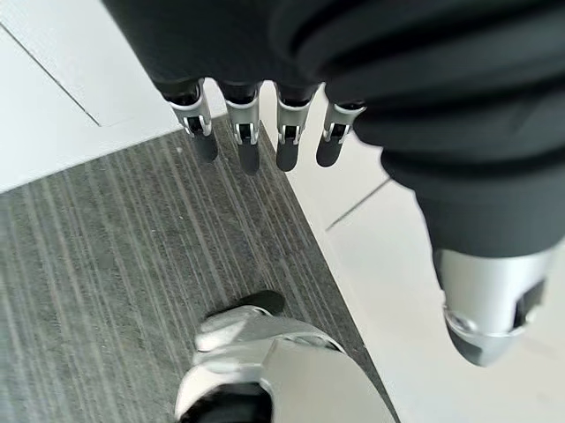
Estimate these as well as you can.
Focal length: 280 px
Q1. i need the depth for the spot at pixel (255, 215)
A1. 0.677 m

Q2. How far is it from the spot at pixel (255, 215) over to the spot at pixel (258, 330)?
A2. 0.445 m

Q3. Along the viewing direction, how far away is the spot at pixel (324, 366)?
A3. 0.173 m

